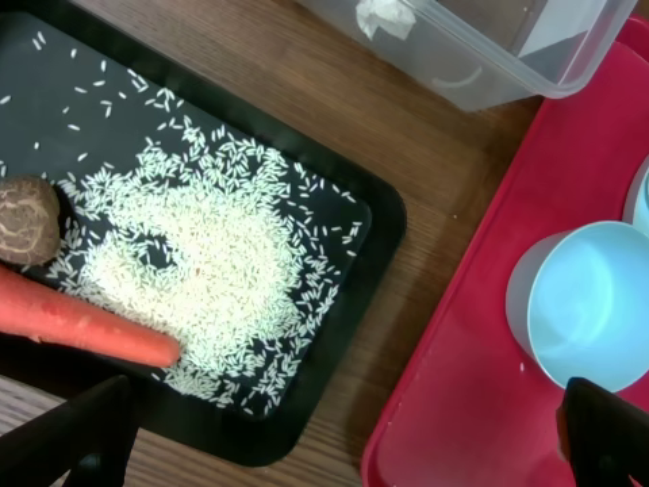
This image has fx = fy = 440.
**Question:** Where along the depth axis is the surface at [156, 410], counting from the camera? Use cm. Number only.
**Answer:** 27.5

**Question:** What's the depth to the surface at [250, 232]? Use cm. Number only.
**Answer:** 28.5

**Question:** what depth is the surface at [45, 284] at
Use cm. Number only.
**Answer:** 26.8

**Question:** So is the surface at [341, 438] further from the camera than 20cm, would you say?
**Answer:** Yep

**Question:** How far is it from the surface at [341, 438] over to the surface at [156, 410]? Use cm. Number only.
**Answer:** 12.5

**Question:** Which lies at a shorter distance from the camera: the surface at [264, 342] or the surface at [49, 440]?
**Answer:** surface at [49, 440]

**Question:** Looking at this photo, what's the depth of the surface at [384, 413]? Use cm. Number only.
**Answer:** 30.5

